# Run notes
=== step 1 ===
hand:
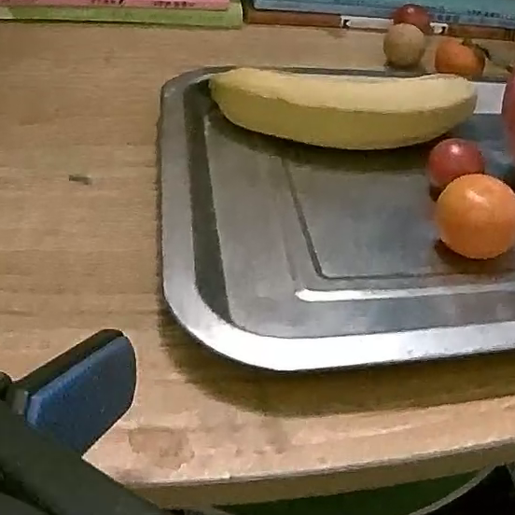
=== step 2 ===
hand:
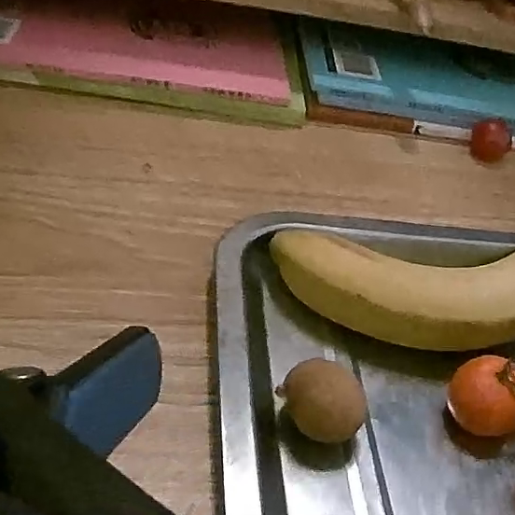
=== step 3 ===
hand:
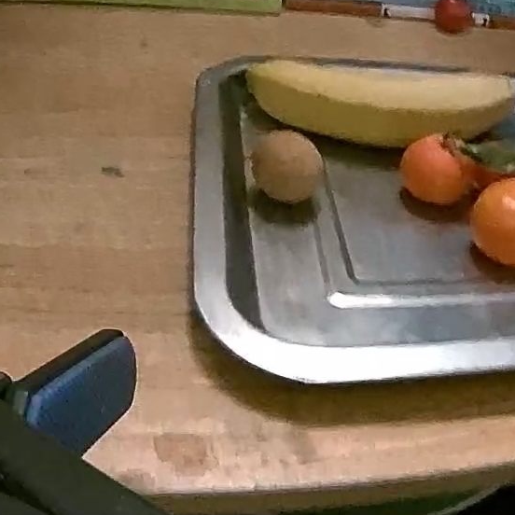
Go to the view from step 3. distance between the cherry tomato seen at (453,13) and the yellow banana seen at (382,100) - 0.18 meters
